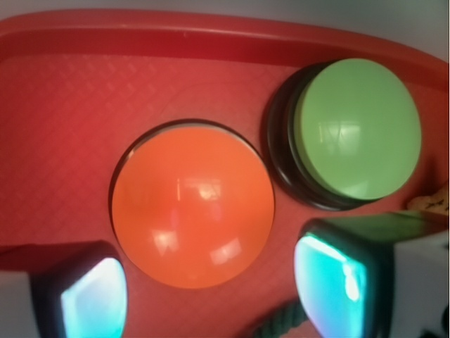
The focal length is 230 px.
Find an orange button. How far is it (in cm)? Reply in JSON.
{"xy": [193, 198], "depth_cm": 9.8}
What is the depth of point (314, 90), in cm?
10.5
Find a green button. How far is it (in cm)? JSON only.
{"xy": [358, 136], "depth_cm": 10.6}
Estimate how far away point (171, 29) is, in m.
0.12
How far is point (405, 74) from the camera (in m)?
0.14
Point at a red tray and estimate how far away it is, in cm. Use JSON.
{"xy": [91, 79], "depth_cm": 12.5}
